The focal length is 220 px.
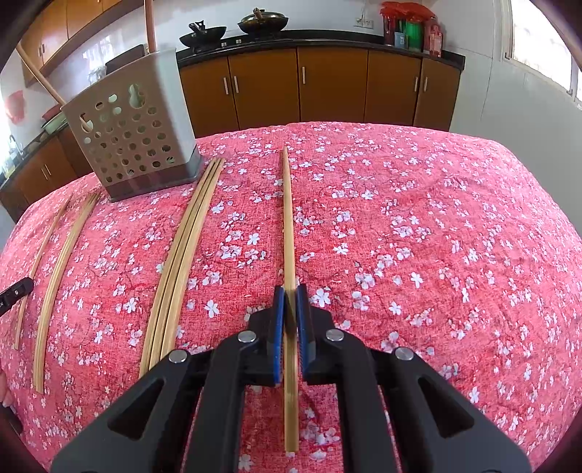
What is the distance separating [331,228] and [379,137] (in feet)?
0.619

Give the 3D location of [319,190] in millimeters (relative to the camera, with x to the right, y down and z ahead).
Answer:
(26, -40, 194)

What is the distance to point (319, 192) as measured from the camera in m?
0.192

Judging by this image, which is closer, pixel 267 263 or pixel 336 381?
pixel 336 381

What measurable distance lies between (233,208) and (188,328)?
103 mm

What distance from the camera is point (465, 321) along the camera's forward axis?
0.338 ft

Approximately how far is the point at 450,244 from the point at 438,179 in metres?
0.098

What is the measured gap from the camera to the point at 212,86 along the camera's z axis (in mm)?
1009

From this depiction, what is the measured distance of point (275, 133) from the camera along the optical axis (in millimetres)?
279

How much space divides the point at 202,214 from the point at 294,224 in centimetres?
7.8

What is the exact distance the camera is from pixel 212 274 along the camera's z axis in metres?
0.142

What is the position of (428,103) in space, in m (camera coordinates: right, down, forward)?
(0.945, -0.911, 1.127)

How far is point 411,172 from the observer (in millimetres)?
210

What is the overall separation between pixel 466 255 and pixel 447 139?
26.4cm

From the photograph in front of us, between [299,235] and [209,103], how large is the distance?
1.305m

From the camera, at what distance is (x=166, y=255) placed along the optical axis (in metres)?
0.154

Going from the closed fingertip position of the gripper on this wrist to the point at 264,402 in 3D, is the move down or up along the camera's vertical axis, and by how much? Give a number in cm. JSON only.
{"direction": "down", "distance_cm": 4.7}

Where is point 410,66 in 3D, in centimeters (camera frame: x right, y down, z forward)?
(73.8, -105.3, 93.6)

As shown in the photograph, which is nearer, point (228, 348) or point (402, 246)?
point (228, 348)

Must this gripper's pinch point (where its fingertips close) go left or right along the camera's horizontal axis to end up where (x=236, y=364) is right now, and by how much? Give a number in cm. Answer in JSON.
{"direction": "left", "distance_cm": 1.8}

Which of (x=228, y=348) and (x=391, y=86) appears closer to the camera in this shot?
(x=228, y=348)

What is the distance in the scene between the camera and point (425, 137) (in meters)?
0.281

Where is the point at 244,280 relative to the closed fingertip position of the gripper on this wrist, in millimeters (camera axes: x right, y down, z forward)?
(-30, -9, 9)

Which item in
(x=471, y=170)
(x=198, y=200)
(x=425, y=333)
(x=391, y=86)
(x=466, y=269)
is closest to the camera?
(x=425, y=333)

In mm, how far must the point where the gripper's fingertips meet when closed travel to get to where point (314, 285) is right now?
15

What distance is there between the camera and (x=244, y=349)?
2.61 inches

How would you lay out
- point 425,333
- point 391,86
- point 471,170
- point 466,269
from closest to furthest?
1. point 425,333
2. point 466,269
3. point 471,170
4. point 391,86
